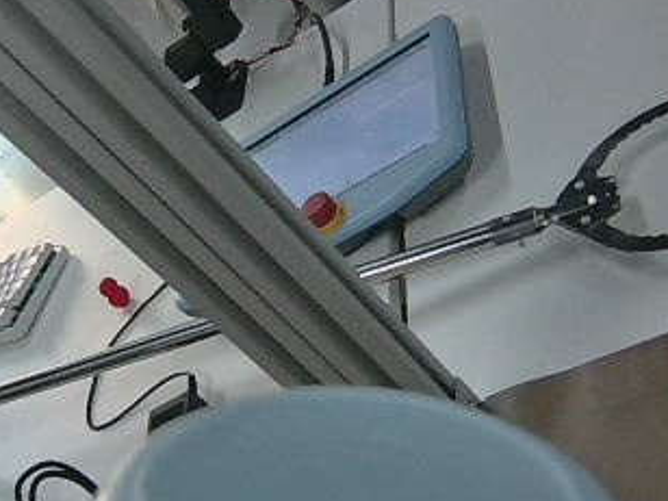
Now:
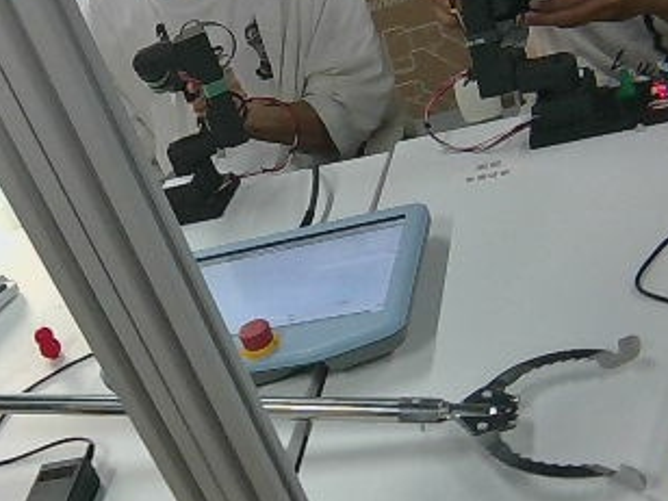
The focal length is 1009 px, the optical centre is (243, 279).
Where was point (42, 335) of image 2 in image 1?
[106, 286]
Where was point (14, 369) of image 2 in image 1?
[91, 329]
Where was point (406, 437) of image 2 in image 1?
[508, 259]
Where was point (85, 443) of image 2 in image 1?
[185, 377]
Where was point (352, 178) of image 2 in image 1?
[360, 19]
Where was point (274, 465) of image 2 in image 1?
[382, 324]
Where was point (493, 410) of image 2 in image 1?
[592, 200]
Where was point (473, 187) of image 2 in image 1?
out of view
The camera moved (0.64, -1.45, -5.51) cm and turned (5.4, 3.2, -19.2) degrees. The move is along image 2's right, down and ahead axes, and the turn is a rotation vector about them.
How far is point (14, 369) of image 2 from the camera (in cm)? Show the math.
In image 1: (91, 329)
Lens distortion: small
Without the rotation = (91, 329) rotated by (-5.4, -3.2, 19.2) degrees = (8, 361)
Parallax in y = 361 - 369 = -8 px, too small to triangulate
Depth by eye ≈ 106.3 cm
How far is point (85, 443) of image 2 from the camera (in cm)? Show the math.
In image 1: (185, 377)
Lens distortion: small
Without the rotation = (185, 377) rotated by (-5.4, -3.2, 19.2) degrees = (83, 439)
Parallax in y = 439 - 443 = -4 px, too small to triangulate
Depth by eye ≈ 89.5 cm
